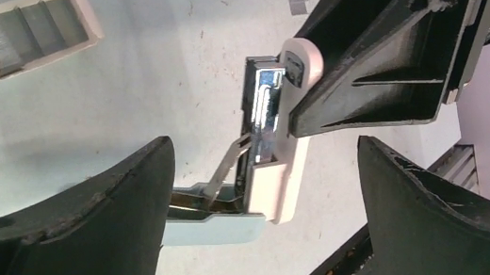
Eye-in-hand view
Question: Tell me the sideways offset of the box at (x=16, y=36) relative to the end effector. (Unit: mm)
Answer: 121 mm left

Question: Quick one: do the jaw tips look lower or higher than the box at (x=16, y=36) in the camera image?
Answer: Lower

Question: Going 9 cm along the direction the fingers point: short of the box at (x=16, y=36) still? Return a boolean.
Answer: False

